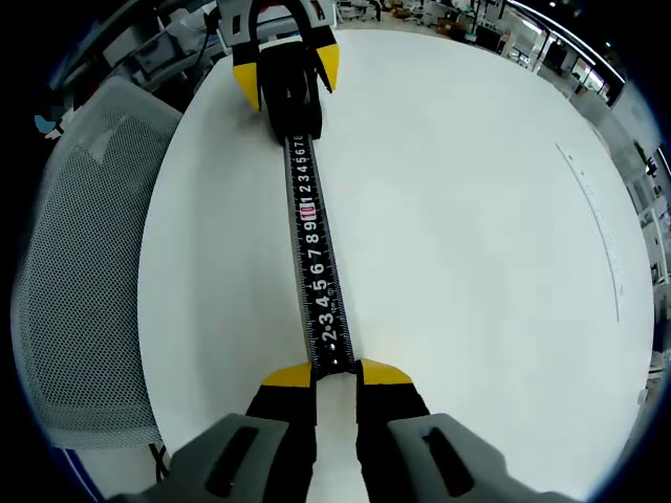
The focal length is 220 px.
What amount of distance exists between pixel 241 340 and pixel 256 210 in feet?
0.319

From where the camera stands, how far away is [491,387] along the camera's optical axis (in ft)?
0.376

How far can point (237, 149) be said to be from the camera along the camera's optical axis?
184 mm

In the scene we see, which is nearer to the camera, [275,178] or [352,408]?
[352,408]

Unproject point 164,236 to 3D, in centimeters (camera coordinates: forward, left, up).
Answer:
(16.0, 16.4, 2.1)

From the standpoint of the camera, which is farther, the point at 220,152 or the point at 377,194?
the point at 220,152

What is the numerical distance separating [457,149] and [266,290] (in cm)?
21.1

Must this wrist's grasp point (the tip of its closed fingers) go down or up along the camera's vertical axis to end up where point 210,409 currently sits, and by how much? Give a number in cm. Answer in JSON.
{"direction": "down", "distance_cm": 5.1}

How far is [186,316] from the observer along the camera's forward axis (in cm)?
13.8

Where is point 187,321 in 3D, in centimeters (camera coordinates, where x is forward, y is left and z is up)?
(13.7, 11.7, -4.8)

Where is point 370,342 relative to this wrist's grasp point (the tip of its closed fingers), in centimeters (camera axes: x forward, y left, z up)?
(0.5, -1.6, 1.0)

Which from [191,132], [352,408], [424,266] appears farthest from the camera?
[191,132]

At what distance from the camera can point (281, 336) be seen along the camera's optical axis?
0.438ft

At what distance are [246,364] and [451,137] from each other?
0.267 m

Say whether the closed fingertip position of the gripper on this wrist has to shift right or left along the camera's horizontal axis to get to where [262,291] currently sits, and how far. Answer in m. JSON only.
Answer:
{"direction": "left", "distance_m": 0.055}

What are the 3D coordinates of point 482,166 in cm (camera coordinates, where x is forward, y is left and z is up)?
(16.9, -14.0, 9.1)

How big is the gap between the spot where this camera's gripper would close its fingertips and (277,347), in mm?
44

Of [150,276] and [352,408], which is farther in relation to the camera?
[150,276]

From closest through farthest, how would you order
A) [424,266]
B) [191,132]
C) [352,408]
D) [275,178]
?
[352,408] < [424,266] < [275,178] < [191,132]

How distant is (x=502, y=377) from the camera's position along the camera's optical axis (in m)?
0.116

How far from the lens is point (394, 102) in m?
0.198

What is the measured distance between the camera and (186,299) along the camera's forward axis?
143 millimetres

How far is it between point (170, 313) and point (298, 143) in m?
0.177

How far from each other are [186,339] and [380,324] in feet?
0.477

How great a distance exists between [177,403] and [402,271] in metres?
0.209

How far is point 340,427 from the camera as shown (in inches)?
4.49

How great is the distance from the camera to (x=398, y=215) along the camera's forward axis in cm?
15.5
